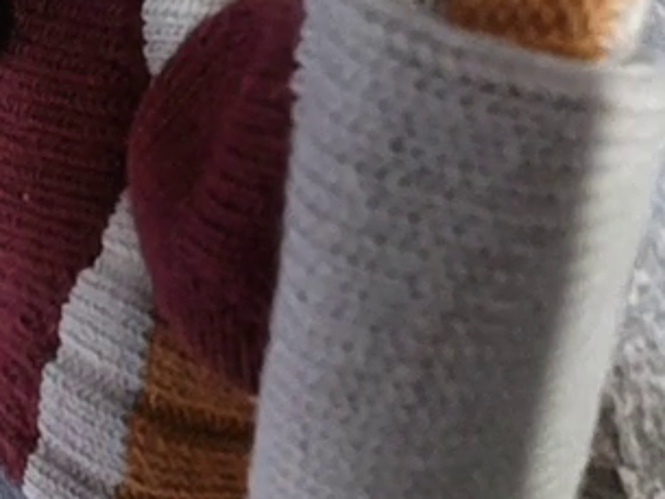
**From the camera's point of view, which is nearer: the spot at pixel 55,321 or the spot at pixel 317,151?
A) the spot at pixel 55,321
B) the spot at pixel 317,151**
B

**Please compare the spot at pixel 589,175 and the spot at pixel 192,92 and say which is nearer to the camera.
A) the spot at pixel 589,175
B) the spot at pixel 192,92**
A

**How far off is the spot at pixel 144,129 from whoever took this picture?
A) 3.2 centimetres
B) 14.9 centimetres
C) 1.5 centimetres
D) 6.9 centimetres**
D

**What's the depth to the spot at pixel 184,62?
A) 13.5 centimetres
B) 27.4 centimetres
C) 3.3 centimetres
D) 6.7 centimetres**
D

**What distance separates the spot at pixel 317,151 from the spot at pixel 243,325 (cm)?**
2.3 centimetres

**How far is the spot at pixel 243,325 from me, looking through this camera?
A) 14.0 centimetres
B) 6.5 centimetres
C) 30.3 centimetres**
B

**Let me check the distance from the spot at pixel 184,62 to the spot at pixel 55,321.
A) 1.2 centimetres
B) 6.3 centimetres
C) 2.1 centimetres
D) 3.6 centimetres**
D

